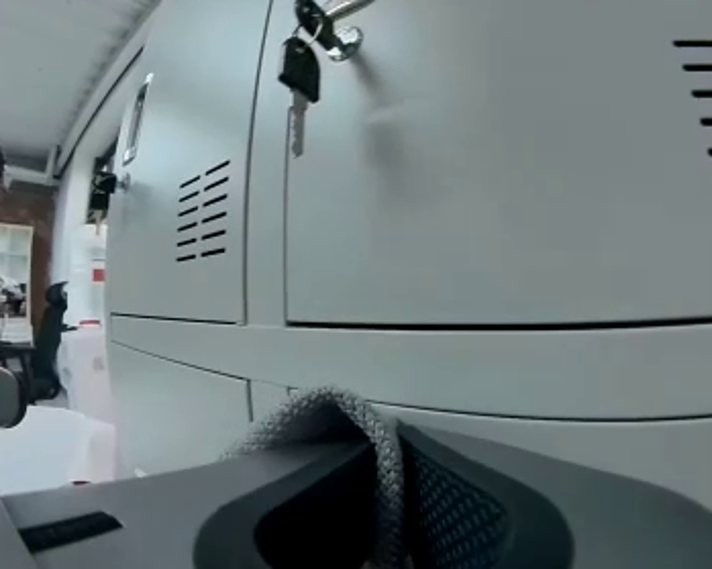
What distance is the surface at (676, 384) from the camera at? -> 6.3 cm
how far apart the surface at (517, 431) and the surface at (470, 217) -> 7.7 cm
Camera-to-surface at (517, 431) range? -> 9.1 cm
